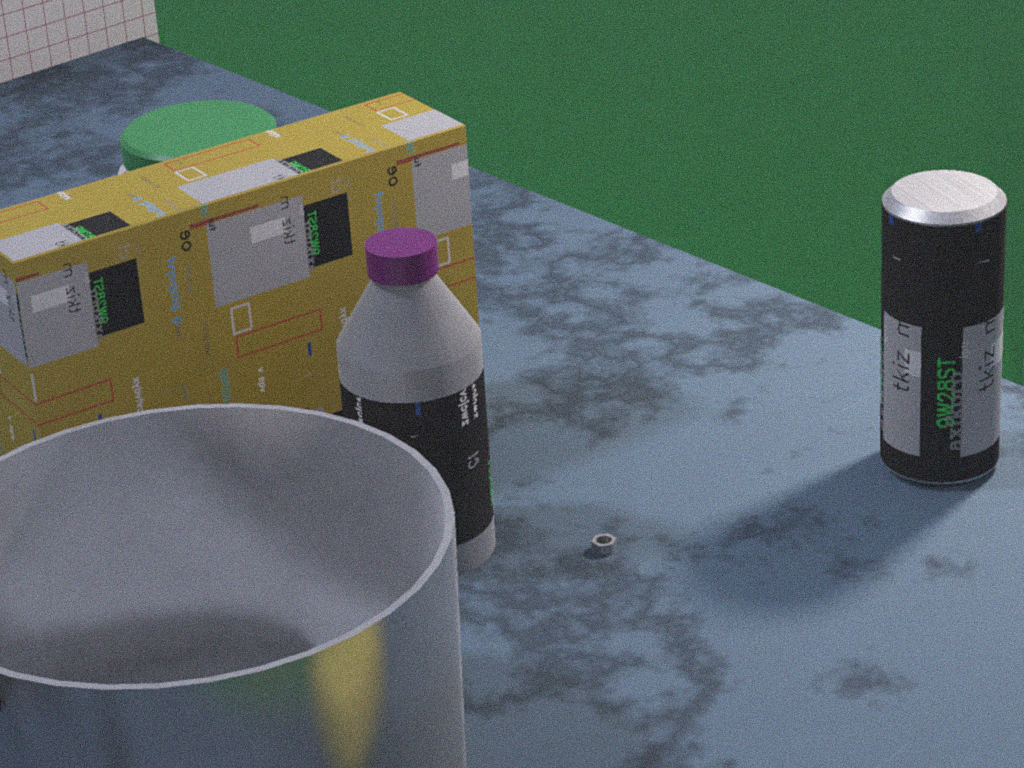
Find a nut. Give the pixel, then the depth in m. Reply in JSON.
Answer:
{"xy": [604, 544], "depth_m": 1.156}

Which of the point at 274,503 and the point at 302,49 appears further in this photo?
the point at 302,49

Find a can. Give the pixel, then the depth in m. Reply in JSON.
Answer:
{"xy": [941, 327], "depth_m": 1.153}

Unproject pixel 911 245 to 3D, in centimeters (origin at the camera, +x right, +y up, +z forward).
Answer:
(17.0, 5.9, 114.1)

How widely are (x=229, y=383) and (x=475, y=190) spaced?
0.38 metres

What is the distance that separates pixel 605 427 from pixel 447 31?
2542 mm

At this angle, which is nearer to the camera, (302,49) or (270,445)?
(270,445)

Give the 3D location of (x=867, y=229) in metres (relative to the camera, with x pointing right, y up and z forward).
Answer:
(0.408, 0.177, 3.077)

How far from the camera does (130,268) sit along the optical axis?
3.680 ft

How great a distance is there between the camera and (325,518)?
1062 millimetres

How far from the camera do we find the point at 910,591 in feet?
3.67

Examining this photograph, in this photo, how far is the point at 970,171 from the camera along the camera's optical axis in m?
3.21

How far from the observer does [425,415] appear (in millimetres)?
1110

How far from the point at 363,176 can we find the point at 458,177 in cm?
5.1

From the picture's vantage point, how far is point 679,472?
1219 mm

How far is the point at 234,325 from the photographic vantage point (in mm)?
1162

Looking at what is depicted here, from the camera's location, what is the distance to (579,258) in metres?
1.43

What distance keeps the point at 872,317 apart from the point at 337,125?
5.702 feet

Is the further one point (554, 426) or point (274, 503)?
point (554, 426)
